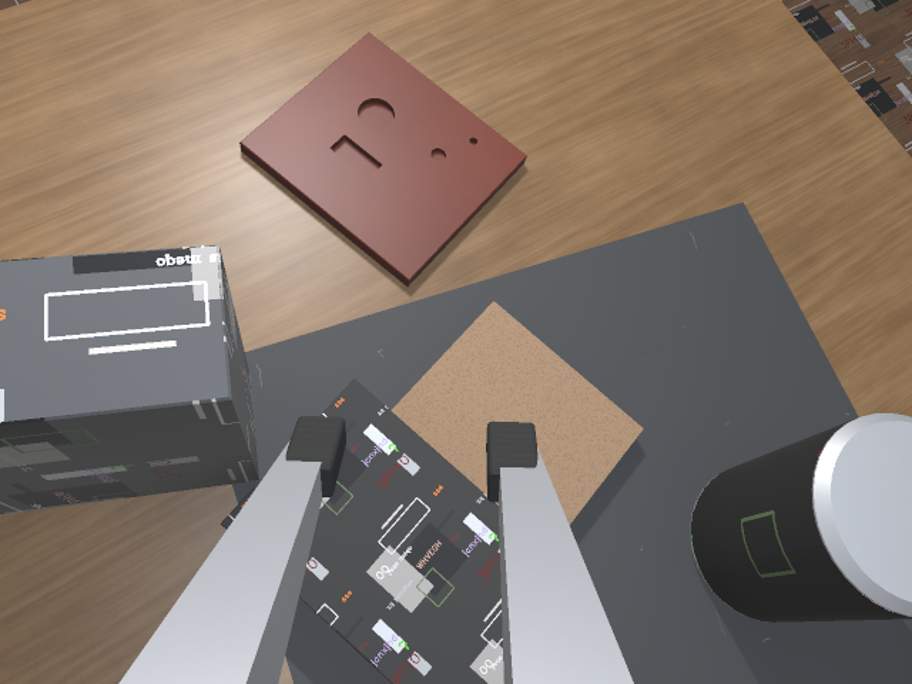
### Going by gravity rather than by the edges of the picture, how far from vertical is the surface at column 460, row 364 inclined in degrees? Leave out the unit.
90

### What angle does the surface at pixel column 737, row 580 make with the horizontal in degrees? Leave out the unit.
90

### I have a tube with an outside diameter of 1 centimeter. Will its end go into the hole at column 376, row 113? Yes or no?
Yes.

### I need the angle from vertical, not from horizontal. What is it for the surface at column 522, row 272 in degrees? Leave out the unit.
89

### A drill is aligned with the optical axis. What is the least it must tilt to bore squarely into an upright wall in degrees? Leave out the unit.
68

